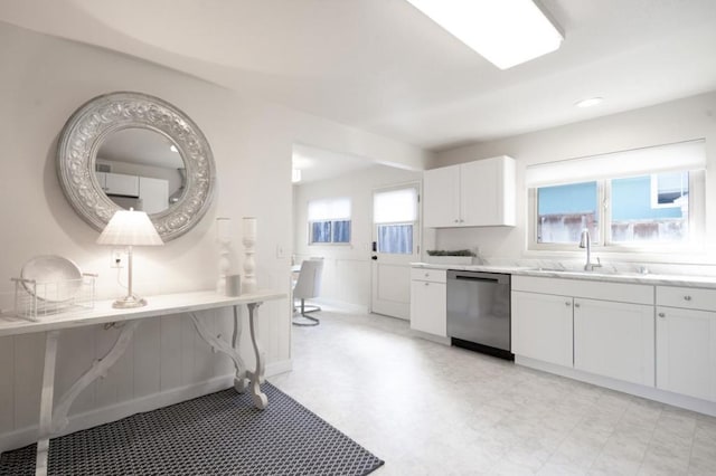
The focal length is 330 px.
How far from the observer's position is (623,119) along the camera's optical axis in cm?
304

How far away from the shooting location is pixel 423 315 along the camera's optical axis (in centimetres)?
388

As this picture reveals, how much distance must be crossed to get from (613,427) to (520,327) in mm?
1073

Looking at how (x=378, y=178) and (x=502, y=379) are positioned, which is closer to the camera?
(x=502, y=379)

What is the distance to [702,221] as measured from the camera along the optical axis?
2.69 m

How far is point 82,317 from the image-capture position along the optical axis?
1.62 meters

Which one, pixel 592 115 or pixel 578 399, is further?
pixel 592 115

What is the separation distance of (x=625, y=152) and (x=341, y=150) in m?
2.64

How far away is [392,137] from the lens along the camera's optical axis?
3.92 m

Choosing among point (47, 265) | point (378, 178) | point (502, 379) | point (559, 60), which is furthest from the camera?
point (378, 178)

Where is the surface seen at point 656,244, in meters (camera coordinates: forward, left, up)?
(2.89, -2.59, -0.05)

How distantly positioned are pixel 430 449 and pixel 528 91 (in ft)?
8.70

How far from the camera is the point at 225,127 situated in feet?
8.64

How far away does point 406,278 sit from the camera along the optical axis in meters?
4.95

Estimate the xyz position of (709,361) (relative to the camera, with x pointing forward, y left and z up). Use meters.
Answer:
(2.19, -2.31, -0.81)

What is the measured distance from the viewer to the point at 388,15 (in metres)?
1.76

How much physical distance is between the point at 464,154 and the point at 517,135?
2.19 ft

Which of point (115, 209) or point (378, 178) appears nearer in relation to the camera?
point (115, 209)

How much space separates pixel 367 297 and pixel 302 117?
10.6ft

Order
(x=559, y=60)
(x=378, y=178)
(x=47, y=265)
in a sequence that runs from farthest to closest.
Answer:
(x=378, y=178), (x=559, y=60), (x=47, y=265)

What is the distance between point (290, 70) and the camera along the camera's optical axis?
7.75 ft

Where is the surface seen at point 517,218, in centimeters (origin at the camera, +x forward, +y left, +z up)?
(372, -178, 22)

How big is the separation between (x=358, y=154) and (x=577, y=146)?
7.20 feet
